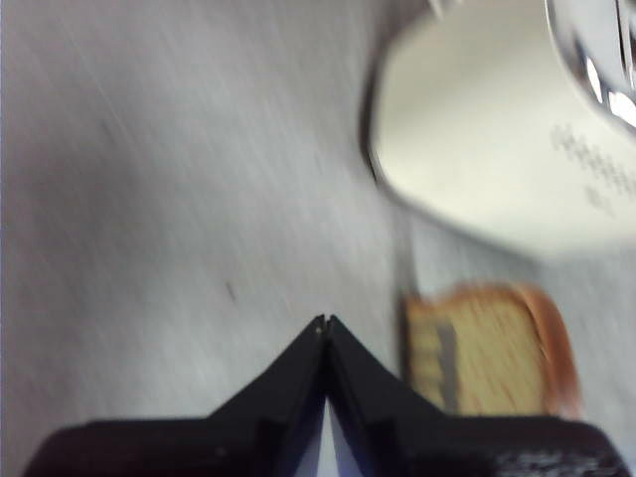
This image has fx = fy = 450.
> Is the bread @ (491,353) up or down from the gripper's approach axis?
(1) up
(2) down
2
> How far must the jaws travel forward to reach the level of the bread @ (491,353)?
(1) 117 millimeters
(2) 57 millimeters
1
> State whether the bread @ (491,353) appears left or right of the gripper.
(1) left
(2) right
2
